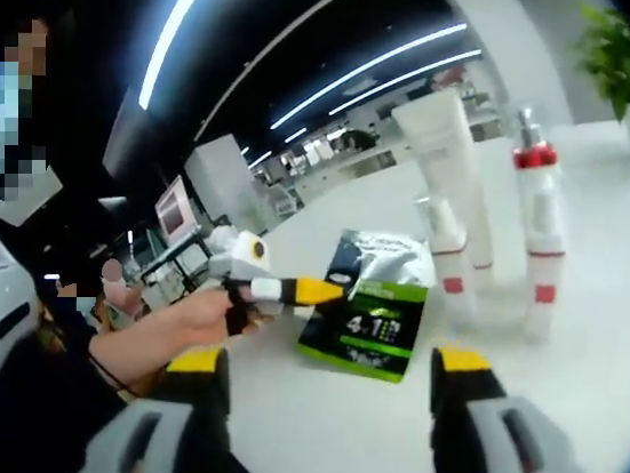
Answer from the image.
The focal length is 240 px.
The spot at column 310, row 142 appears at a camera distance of 515.2 centimetres.
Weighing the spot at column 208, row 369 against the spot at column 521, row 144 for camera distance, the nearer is the spot at column 208, row 369.
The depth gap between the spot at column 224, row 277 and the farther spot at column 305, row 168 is 503.8 centimetres.
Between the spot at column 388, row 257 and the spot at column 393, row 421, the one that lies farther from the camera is the spot at column 388, row 257.
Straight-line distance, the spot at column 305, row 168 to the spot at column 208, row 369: 548.3 centimetres.
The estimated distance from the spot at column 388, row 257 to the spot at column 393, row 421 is 16.2 centimetres.
